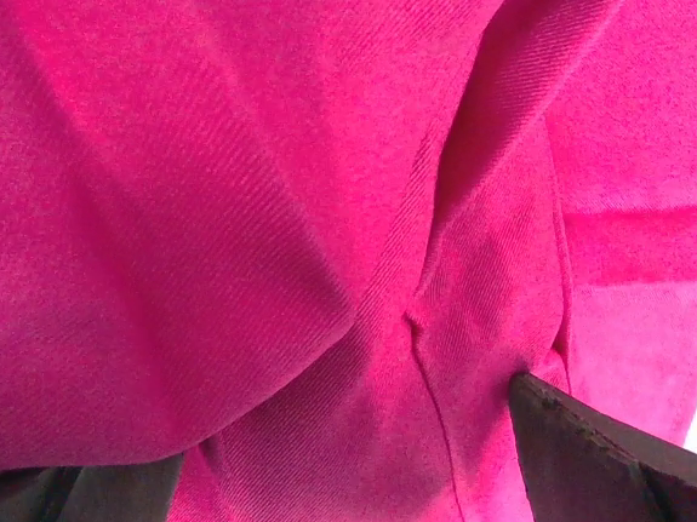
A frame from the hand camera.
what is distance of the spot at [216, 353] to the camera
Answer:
9.7 centimetres.
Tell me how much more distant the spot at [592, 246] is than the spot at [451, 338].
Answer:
2.0 centimetres.
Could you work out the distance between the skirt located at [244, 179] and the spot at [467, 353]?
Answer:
6.9 centimetres.
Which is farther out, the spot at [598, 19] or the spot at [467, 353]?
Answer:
The spot at [467, 353].
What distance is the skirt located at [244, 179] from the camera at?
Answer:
8.7 centimetres.
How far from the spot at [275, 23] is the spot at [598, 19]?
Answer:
6.6 centimetres.
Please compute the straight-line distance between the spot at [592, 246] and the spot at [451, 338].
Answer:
5.3 centimetres.
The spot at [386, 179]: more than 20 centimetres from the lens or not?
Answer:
No.
